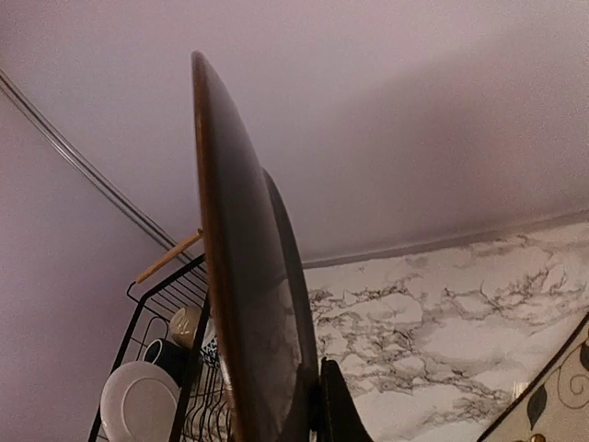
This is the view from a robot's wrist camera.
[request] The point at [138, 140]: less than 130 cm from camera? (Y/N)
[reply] Y
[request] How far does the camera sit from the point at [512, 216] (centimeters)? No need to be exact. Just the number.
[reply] 36
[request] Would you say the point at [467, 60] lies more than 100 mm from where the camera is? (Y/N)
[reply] Y
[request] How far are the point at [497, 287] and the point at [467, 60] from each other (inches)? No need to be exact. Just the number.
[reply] 10
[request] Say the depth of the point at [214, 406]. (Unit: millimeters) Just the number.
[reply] 514
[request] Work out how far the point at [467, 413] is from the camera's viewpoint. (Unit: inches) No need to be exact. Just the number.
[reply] 10
